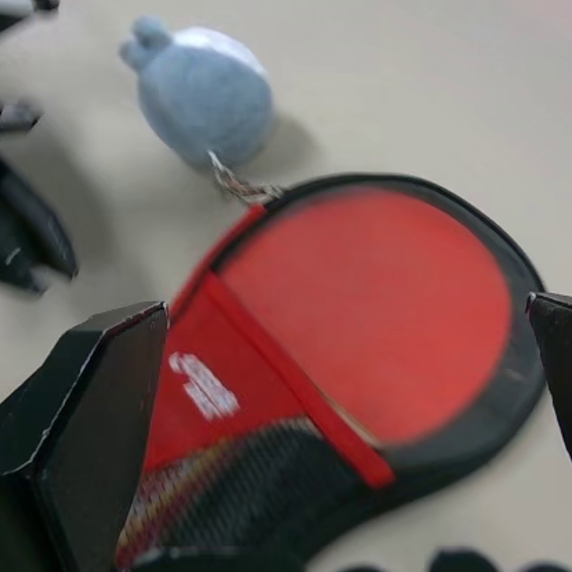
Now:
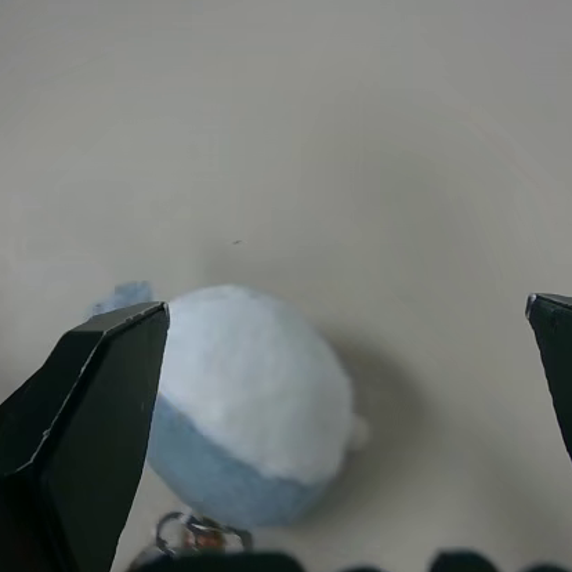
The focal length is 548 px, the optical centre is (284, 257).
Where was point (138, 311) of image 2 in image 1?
on the gripper
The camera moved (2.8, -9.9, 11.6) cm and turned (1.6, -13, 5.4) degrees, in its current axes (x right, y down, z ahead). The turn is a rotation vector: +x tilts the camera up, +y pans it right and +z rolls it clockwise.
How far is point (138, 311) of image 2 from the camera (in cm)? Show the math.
Match in image 1: it moves with the camera, so can't triangulate
Estimated depth ~ 9.6 cm
